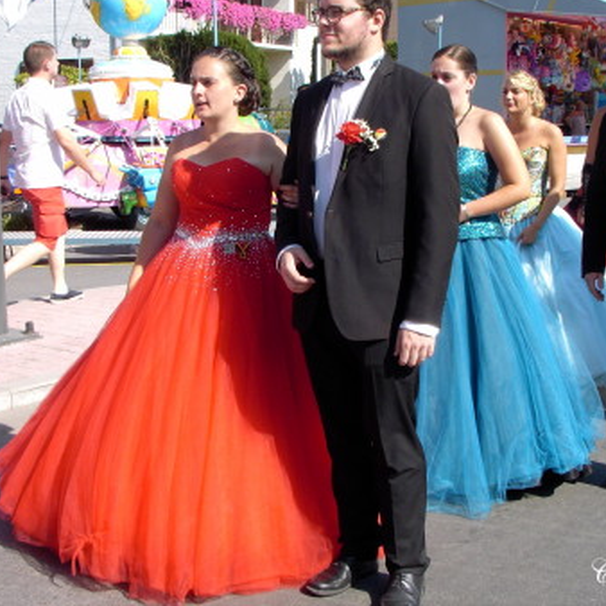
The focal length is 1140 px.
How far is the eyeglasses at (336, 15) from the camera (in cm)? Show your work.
Opposite edges: (315, 10), (365, 10)
True span ~ 14.2 cm
Span in the image = 365 - 315 = 50 px
Depth = focal length * true span / span in the image = 1140 * 14.2 / 50 = 323.8 cm
